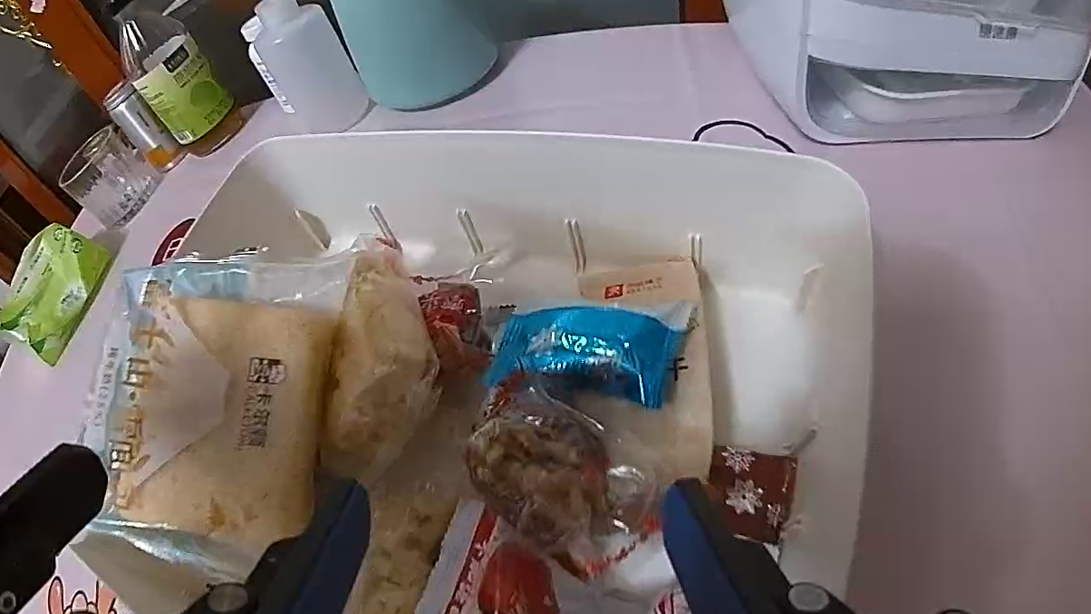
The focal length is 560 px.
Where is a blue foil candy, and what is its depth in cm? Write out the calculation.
Position in the image: (587, 353)
Edge pixels: (579, 392), (592, 305)
Size in the image = sqrt((592 - 579)^2 + (392 - 305)^2) = 88 px
Physical size: about 3.5 cm
Depth = focal length * physical size / size in the image = 560 * 3.5 / 88 = 22.3 cm
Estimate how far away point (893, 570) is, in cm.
17.2
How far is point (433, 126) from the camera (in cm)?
38.0
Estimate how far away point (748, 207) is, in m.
0.205
